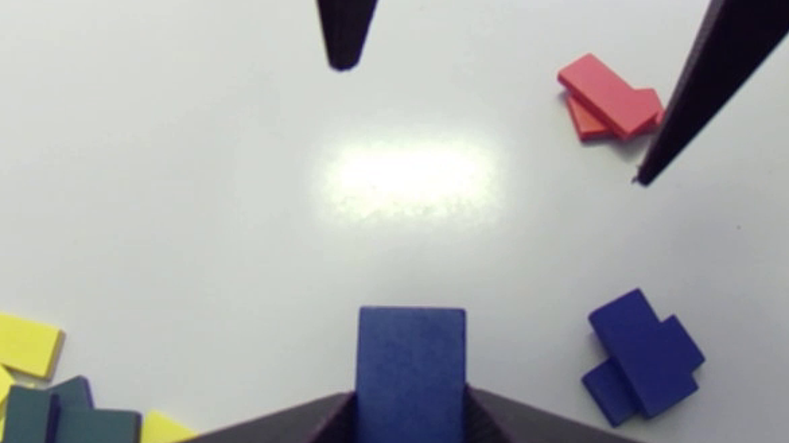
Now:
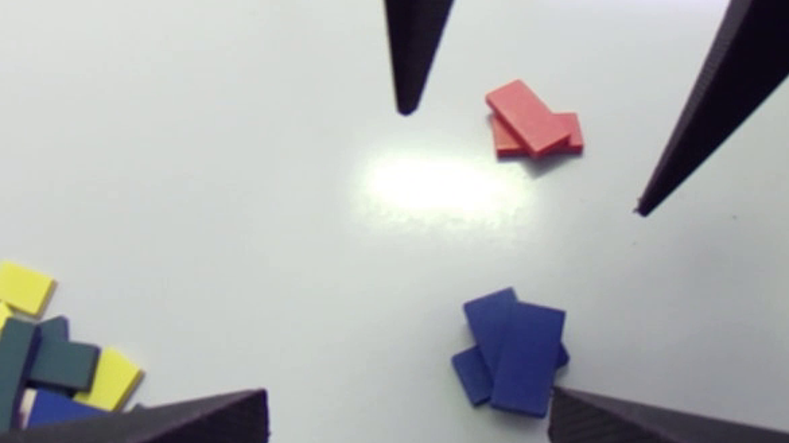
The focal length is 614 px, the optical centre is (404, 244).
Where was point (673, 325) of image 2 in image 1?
[788, 310]
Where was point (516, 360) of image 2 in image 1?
[656, 371]
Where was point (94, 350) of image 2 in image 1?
[134, 417]
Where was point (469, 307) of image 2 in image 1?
[595, 316]
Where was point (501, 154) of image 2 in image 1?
[585, 137]
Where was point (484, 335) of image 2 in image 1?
[618, 347]
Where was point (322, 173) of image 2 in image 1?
[383, 171]
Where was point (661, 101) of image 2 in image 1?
hidden
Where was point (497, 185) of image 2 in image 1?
[587, 172]
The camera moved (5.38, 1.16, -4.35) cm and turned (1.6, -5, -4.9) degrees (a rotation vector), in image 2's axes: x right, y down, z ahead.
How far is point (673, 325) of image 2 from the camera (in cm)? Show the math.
Match in image 1: (788, 310)
Lens distortion: too large to triangulate
Depth ≈ 23.5 cm
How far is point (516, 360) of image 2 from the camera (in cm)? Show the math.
Match in image 1: (656, 371)
Lens distortion: too large to triangulate
Depth ≈ 22.2 cm
